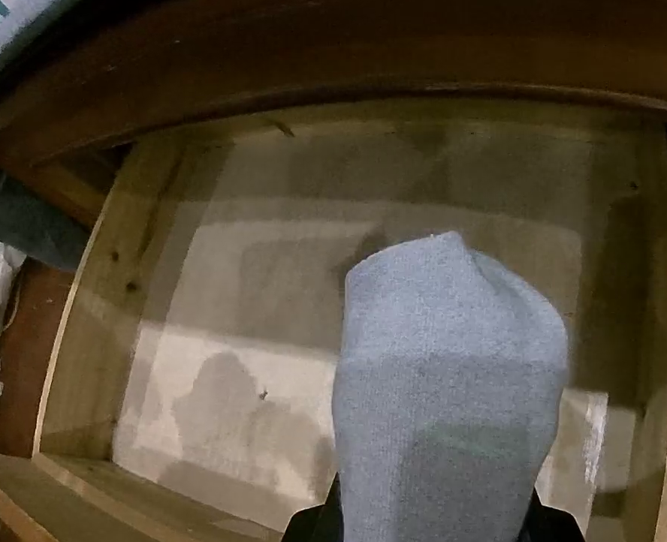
Prompt: Pixel (x=494, y=435) from pixel (x=305, y=450), distance, in mm?
Response: 186 mm.

Prompt: Can you tell how far pixel (x=546, y=320) is from the camera, in mm?
Response: 89 mm.

Prompt: distance from pixel (x=301, y=229) to pixel (x=457, y=400), in mm?
Response: 239 mm.

Prompt: Give me the depth of pixel (x=494, y=435). I need it in mm.
Response: 82 mm.

Prompt: Depth comparison between pixel (x=179, y=533) and pixel (x=305, y=450): which is farther?
Response: Pixel (x=305, y=450).

Prompt: Checking: how far is pixel (x=285, y=298) from my camera right now, in mm?
Response: 294 mm.

Prompt: Please compute the straight-line distance between pixel (x=179, y=533) and pixel (x=546, y=320). I need it in mm.
Response: 185 mm.

Prompt: Which is at a greater distance from the camera, pixel (x=301, y=229) or pixel (x=457, y=400)?
Response: Pixel (x=301, y=229).

